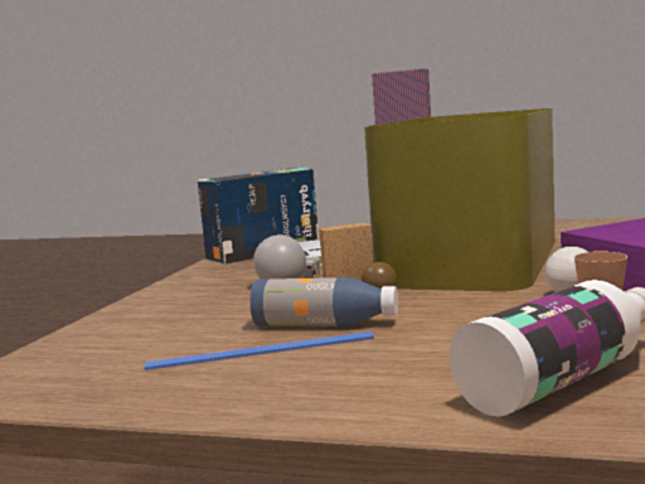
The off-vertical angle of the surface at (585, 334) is 22°.
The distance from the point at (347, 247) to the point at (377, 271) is 60 mm.
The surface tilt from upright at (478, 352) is 0°.
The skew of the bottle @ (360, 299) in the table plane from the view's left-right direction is 14°.
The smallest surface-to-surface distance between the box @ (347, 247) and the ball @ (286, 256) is 40 mm.
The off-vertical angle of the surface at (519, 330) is 56°.
